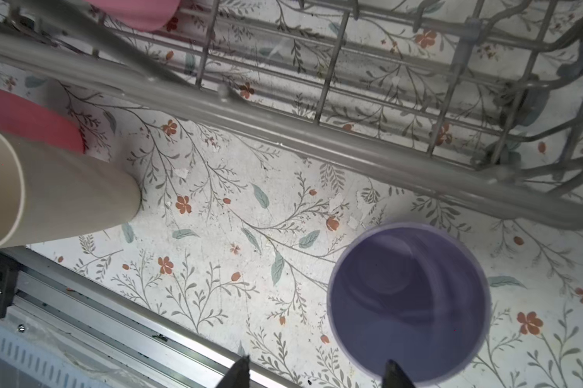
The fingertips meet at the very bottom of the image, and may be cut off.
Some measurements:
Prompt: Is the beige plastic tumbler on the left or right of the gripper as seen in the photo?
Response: For the beige plastic tumbler, it's left.

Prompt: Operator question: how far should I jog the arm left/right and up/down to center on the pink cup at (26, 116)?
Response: 261 millimetres left and 67 millimetres up should do it.

